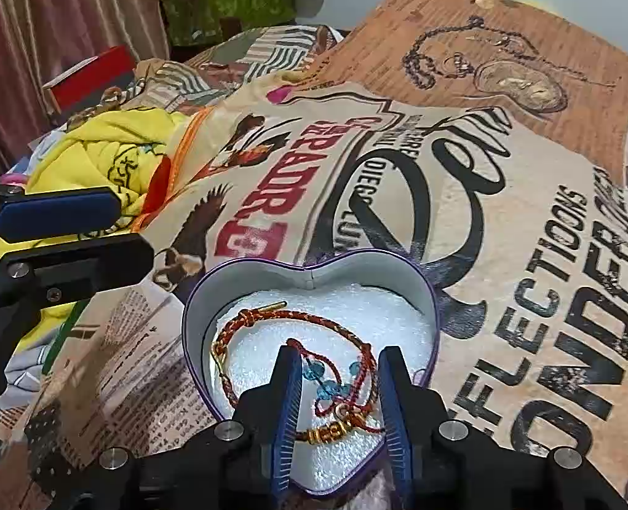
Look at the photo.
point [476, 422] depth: 13.9 cm
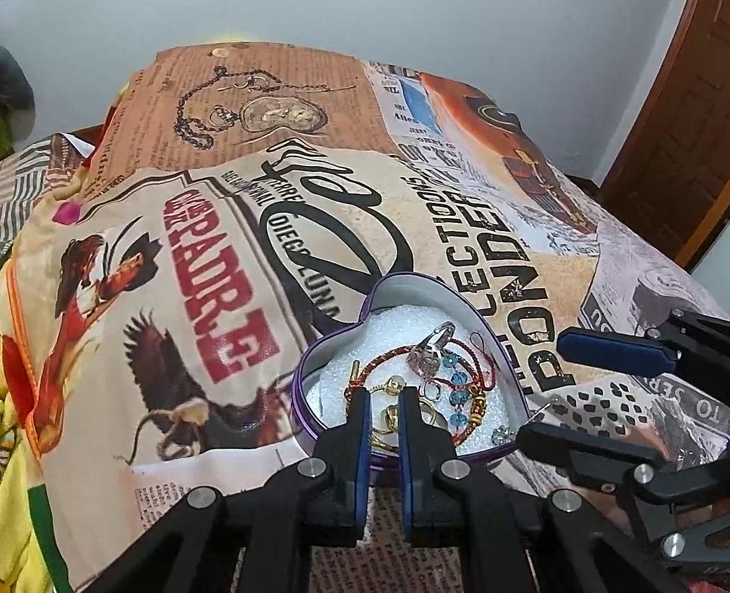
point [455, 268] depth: 23.0 cm
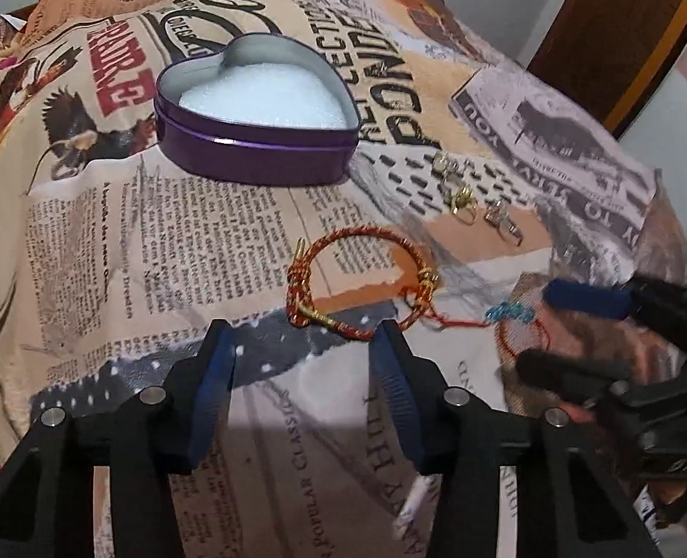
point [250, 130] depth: 13.2 cm
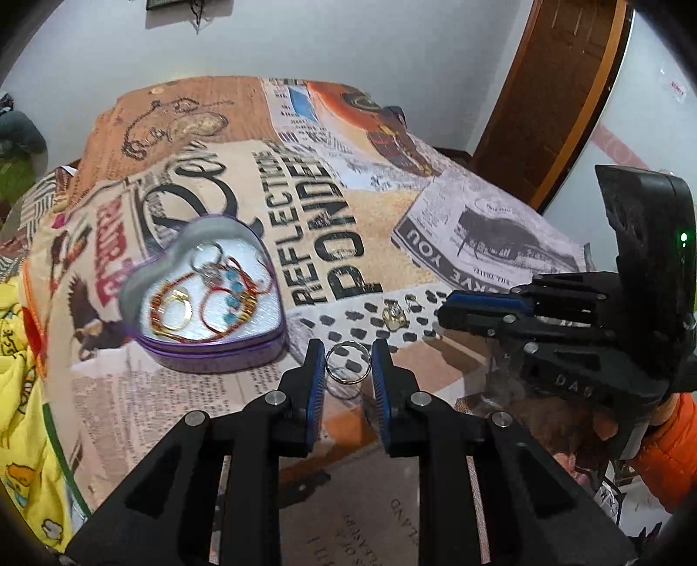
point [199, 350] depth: 11.3 cm
